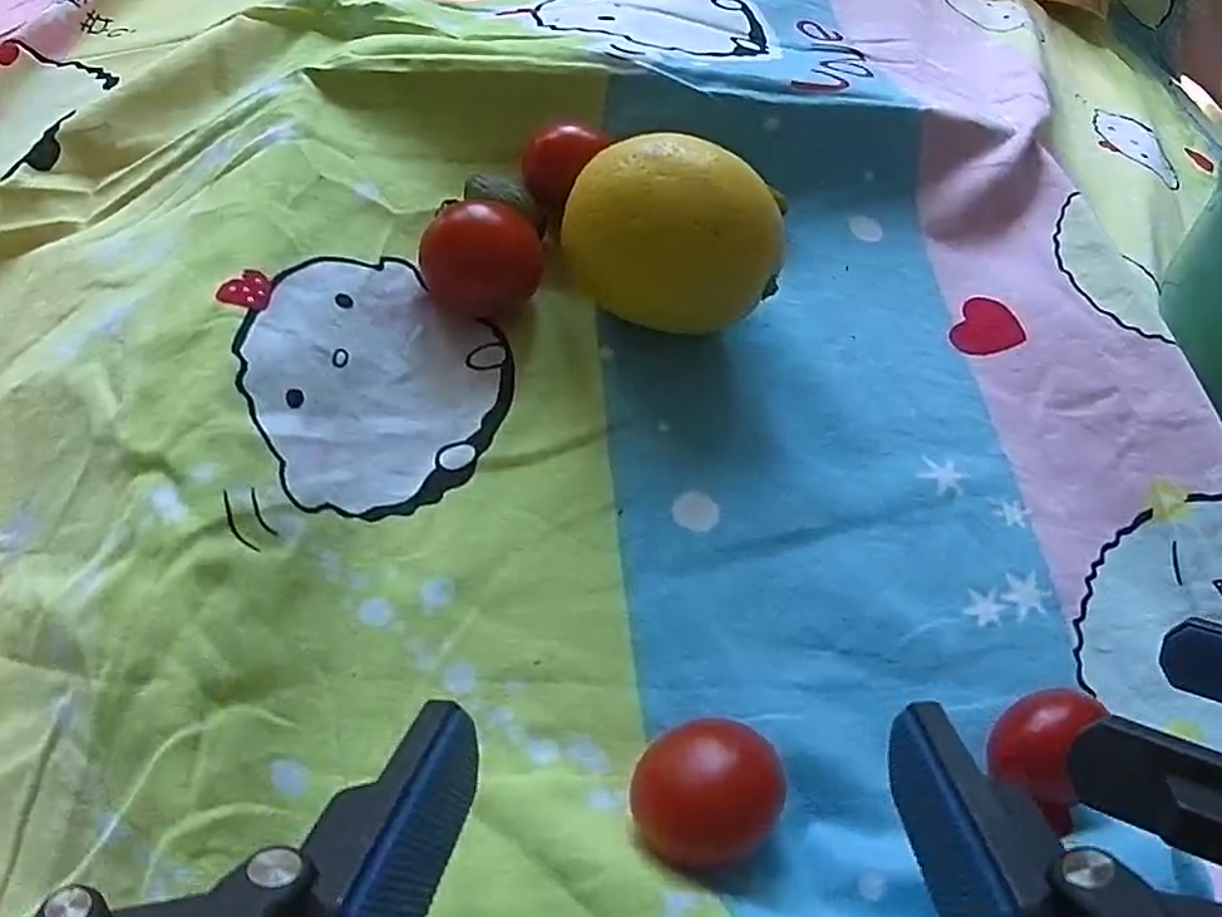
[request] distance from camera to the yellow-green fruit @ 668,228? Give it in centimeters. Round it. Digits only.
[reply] 17
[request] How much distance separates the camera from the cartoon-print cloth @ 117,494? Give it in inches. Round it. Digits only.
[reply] 5
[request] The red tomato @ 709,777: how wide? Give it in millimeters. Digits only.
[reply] 29
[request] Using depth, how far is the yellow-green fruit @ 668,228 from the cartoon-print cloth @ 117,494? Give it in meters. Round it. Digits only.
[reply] 0.14
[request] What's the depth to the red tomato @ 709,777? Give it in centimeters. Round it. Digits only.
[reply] 13
